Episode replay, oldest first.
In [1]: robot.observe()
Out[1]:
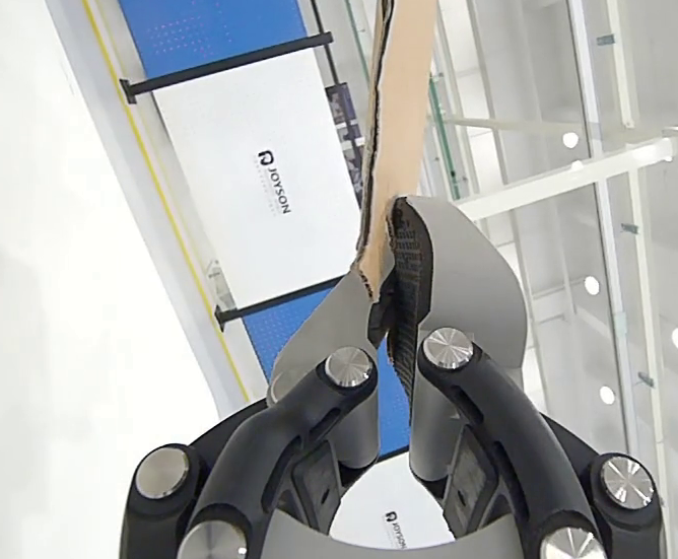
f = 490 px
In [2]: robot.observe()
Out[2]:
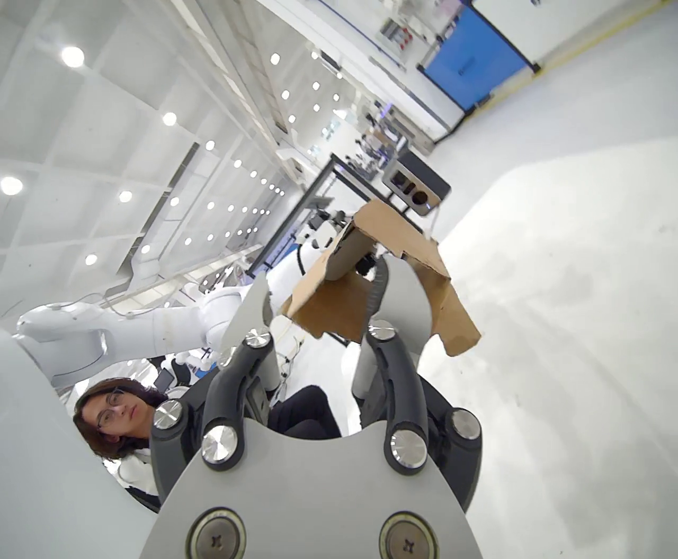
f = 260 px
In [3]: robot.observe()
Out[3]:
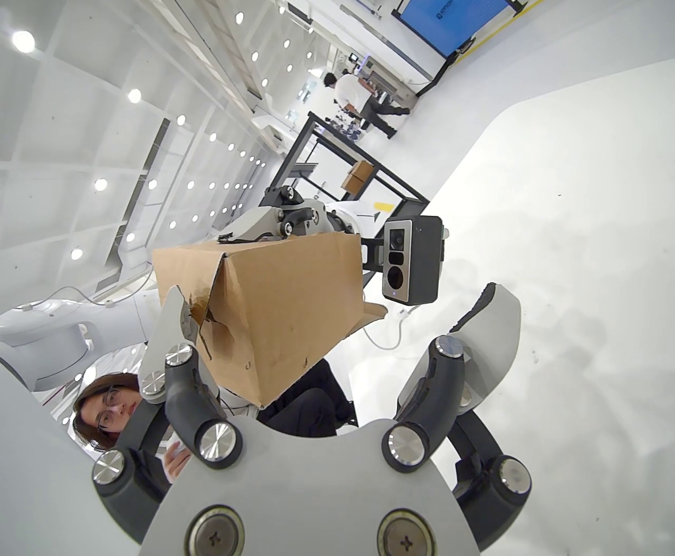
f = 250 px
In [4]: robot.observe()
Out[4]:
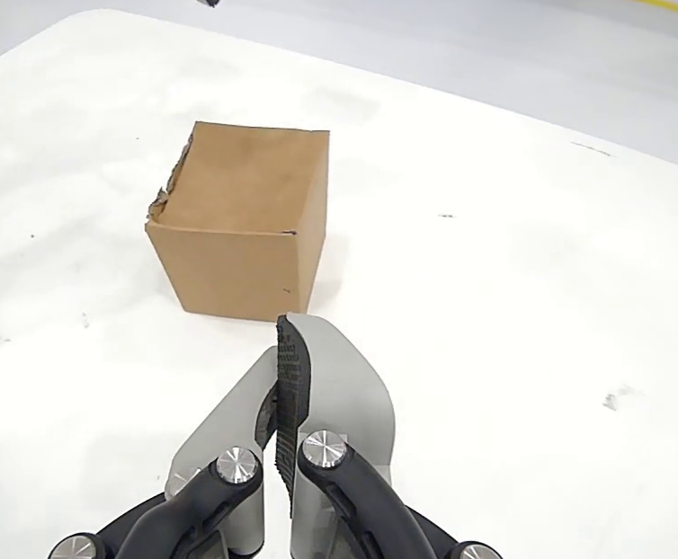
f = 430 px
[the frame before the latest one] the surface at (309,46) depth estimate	4.50 m.
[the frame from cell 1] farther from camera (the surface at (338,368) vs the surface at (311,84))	The surface at (311,84).
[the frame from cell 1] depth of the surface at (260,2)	2.68 m.
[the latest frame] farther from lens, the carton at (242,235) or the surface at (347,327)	The surface at (347,327).
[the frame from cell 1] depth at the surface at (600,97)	3.47 m.
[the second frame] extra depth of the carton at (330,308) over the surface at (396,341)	0.12 m.
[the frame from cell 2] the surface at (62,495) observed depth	0.22 m.
